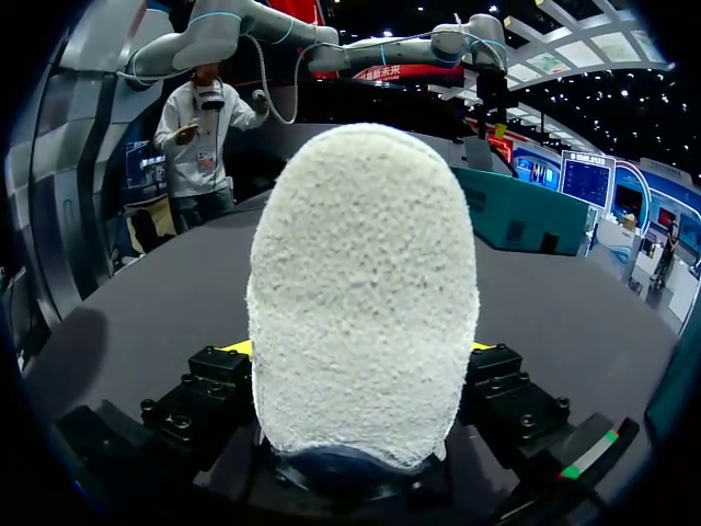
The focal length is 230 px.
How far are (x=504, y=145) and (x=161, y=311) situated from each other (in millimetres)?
7661

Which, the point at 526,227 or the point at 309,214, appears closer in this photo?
the point at 309,214

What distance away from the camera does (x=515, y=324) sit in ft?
0.604

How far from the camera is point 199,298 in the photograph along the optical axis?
19.9cm

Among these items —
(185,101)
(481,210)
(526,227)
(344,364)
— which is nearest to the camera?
(344,364)

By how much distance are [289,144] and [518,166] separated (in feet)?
21.415

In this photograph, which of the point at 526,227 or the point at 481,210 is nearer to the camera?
the point at 526,227

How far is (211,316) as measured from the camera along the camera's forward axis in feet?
0.586

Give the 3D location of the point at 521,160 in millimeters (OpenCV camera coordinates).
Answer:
(5056, -2769, 5185)

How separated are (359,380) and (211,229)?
0.458 m

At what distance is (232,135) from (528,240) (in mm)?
2903

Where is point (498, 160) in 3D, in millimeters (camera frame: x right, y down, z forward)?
(1828, -1159, 2324)

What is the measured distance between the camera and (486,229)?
1.379 feet

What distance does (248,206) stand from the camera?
0.592 m

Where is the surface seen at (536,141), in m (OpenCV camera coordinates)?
(5.739, -3.482, 4.940)

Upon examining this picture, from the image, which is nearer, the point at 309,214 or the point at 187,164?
the point at 309,214

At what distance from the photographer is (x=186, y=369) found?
4.66 inches

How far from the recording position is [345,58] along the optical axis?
507 millimetres

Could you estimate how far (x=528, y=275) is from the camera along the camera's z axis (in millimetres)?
289

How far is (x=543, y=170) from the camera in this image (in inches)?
192.69

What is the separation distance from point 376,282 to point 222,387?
64mm

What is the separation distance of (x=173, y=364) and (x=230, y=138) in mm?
2877

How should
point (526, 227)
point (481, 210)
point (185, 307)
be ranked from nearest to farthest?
point (185, 307) → point (526, 227) → point (481, 210)
